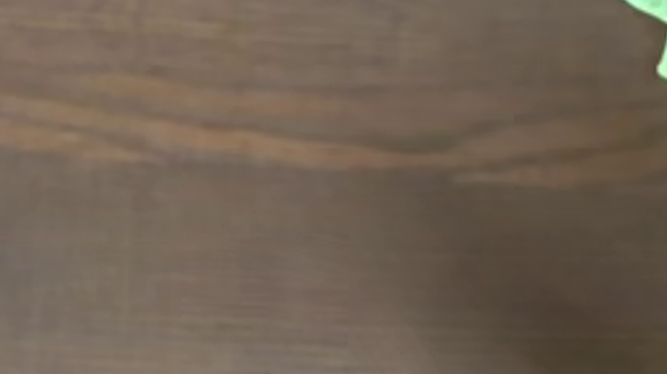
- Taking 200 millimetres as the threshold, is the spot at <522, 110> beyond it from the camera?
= Yes
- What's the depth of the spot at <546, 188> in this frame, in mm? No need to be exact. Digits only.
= 411
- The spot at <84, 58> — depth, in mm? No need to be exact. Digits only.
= 440
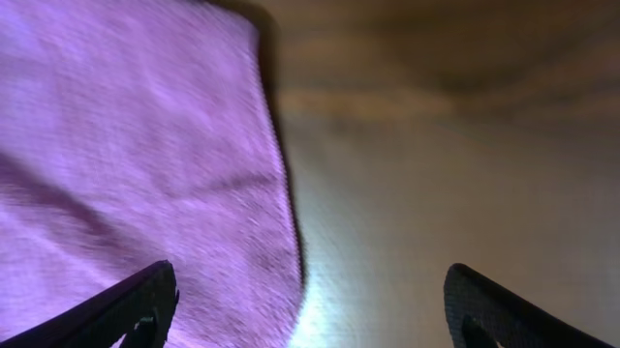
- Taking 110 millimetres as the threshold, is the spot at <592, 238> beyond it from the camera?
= Yes
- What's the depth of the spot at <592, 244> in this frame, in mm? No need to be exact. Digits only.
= 159
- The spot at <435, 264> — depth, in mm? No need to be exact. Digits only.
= 173
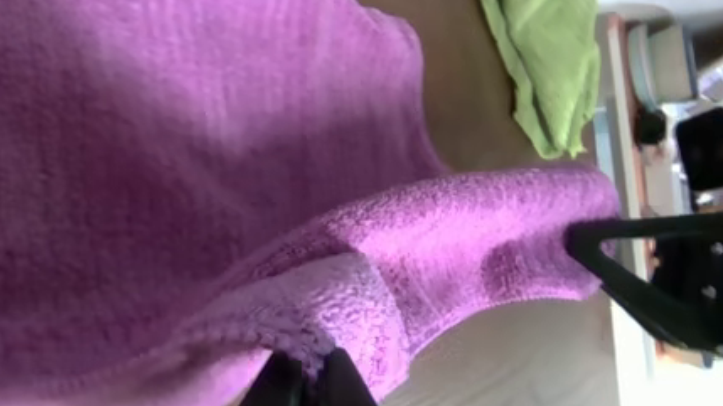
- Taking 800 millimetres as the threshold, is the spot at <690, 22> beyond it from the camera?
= Yes
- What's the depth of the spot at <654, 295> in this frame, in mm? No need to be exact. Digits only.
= 269
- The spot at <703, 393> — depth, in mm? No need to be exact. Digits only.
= 2982
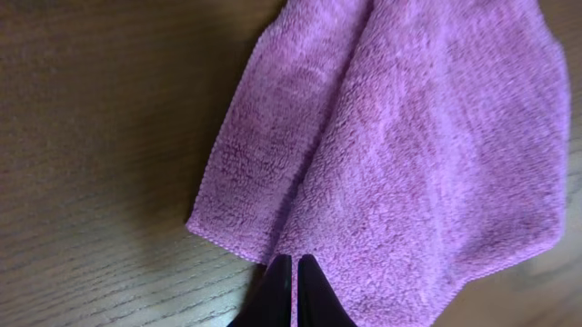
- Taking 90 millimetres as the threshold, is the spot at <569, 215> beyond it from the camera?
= Yes
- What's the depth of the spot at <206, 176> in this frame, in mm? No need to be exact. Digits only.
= 136
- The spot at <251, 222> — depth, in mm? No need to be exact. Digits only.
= 138
